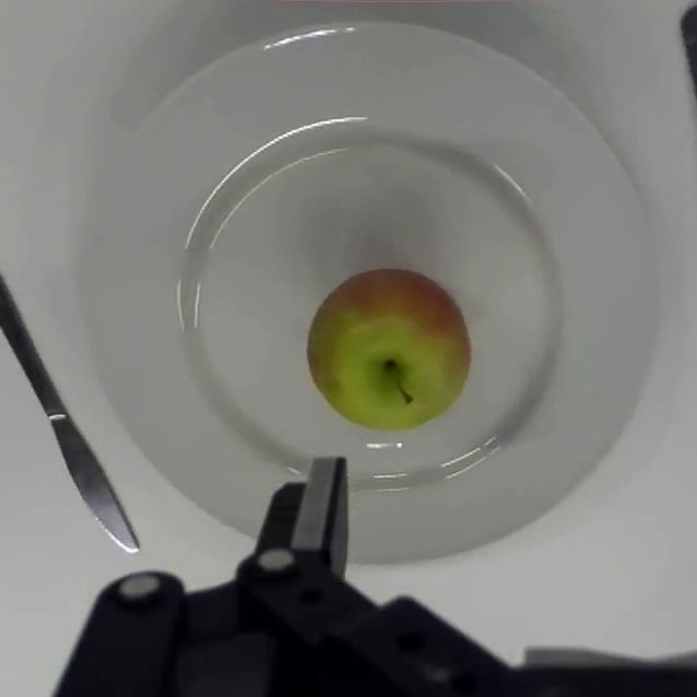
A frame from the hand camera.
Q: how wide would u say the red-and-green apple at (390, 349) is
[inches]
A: Somewhere near 2.5 in.
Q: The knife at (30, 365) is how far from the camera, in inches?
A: 14.7 in.
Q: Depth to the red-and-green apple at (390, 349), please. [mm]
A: Depth: 286 mm.
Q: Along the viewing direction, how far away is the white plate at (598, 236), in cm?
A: 32.0 cm from the camera.
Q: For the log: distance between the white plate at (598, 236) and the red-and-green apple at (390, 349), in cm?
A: Close to 10.7 cm.
